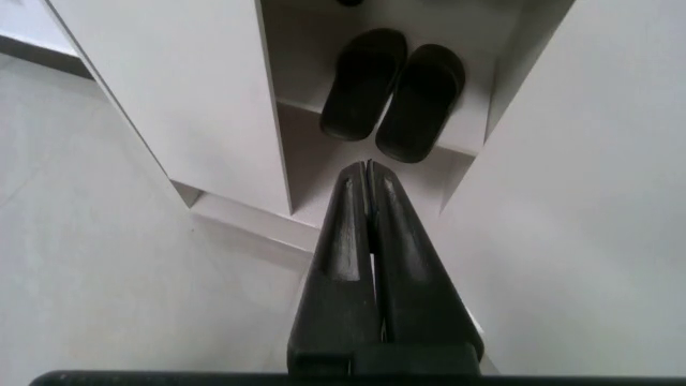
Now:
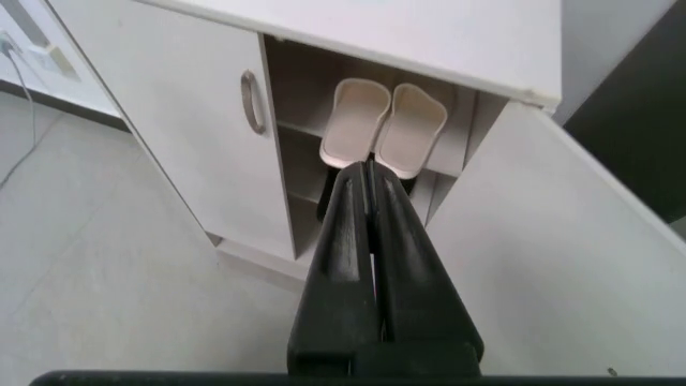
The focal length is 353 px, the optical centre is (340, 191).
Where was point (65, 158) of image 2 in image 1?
[13, 111]
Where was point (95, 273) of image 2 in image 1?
[36, 243]
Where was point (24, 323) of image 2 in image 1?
out of view
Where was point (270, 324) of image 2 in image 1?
[257, 303]
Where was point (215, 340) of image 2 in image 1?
[185, 325]
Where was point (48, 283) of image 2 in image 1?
out of view
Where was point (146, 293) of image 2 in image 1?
[98, 266]
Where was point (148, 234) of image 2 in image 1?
[107, 195]
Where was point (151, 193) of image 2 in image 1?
[114, 149]
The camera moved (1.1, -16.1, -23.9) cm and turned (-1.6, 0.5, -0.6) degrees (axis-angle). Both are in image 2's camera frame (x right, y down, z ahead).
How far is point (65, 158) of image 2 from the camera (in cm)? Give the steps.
Match in image 1: (13, 111)
Lens distortion: small
With the camera's turn undone = (13, 111) rotated by (1.6, -0.5, 0.6) degrees = (6, 96)
Shift in y = 96 - 158 = -62 px
Pixels from centre = 96 - 191 = -95 px
Depth = (focal length * move down - pixels from centre * move ahead) / shift = (353 * (-16.1) - (-95) * (-23.9)) / (-62) = (-5683.3 - 2270.5) / (-62) = -7953.8 / (-62) = 128.3 cm
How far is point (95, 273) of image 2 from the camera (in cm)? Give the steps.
Match in image 1: (36, 243)
Lens distortion: small
With the camera's turn undone = (36, 243) rotated by (1.6, -0.5, 0.6) degrees = (31, 230)
Shift in x = 31 - 95 = -64 px
Pixels from centre = 31 - 340 = -309 px
Depth = (focal length * move right - pixels from centre * move ahead) / shift = (353 * 1.1 - (-309) * (-23.9)) / (-64) = (388.3 - 7385.1) / (-64) = -6996.8 / (-64) = 109.3 cm
